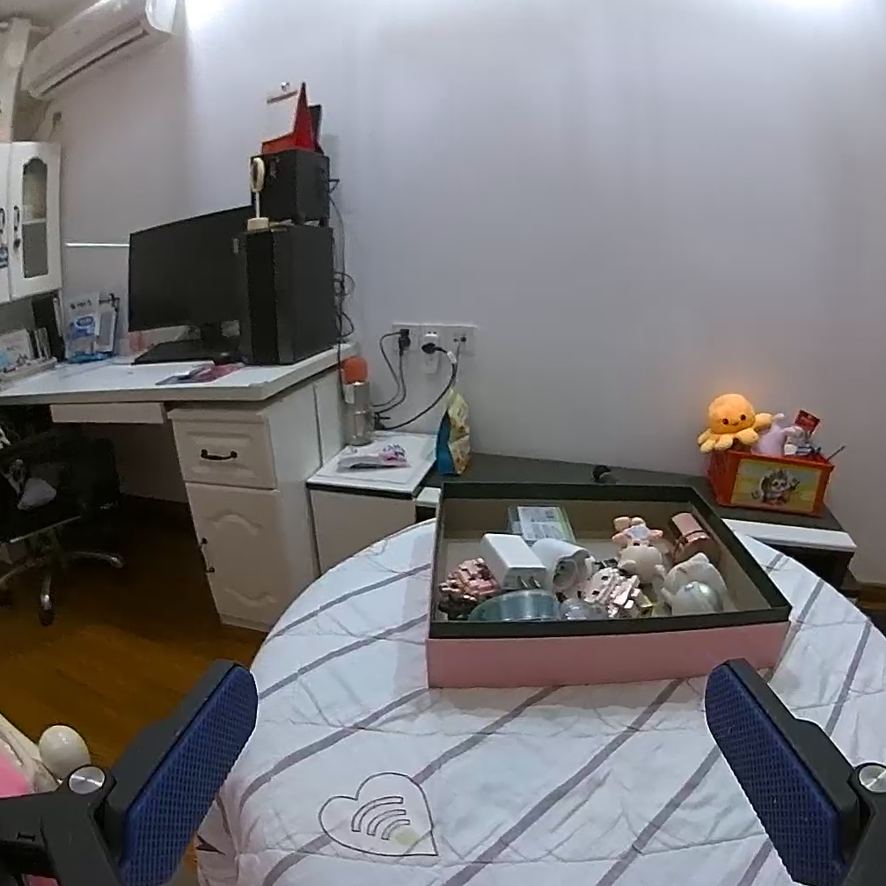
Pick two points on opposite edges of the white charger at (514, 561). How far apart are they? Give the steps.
Actual size: about 4.9 cm
Opposite edges: (484, 561), (542, 562)
Size in the image = sqrt((542 - 484)^2 + (562 - 561)^2) = 58 px
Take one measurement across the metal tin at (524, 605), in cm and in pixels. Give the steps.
Actual size: about 6.2 cm
Opposite edges: (475, 607), (559, 604)
Size in the image = sqrt((559 - 475)^2 + (607 - 604)^2) = 84 px
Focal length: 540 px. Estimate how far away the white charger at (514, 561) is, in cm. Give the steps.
Depth = focal length * actual size / size in the image = 540 * 4.9 / 58 = 45.6 cm
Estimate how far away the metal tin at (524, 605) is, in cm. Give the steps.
Depth = focal length * actual size / size in the image = 540 * 6.2 / 84 = 39.9 cm
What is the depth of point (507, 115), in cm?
122.7
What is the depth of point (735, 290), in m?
1.32
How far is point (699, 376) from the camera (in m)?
1.44
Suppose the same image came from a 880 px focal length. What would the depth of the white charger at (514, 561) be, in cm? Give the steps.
Depth = focal length * actual size / size in the image = 880 * 4.9 / 58 = 74.3 cm
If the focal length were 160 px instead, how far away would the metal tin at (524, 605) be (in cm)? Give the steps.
Depth = focal length * actual size / size in the image = 160 * 6.2 / 84 = 11.8 cm
